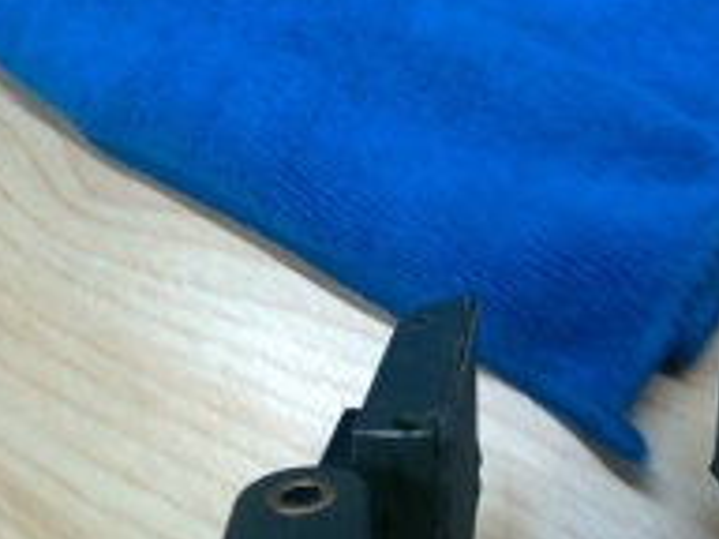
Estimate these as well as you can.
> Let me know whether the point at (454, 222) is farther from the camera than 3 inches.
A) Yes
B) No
A) Yes
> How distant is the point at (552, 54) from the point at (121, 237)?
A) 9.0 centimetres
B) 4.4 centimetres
A) 9.0 centimetres
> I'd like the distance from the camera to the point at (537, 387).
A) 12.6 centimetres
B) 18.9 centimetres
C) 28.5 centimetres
A) 12.6 centimetres
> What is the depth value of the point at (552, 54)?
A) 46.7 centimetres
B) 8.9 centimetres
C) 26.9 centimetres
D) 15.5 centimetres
D) 15.5 centimetres
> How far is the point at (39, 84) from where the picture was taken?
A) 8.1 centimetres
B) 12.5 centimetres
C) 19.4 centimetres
C) 19.4 centimetres
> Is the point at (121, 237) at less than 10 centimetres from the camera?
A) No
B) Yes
A) No
